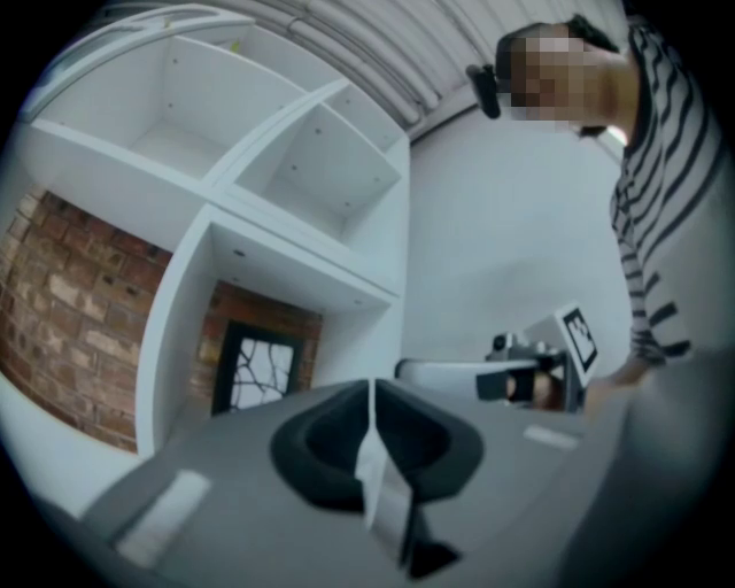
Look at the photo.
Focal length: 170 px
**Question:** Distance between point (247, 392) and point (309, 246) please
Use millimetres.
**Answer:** Around 181 millimetres, point to point.

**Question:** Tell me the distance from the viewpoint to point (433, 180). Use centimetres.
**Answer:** 84.7 centimetres from the camera.

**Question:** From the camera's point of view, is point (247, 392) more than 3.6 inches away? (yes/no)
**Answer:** Yes.

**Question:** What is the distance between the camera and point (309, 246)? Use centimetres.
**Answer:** 18.8 centimetres from the camera.

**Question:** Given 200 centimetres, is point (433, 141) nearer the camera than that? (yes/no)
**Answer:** Yes.

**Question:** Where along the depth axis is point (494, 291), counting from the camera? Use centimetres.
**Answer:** It's roughly 47.3 centimetres from the lens.

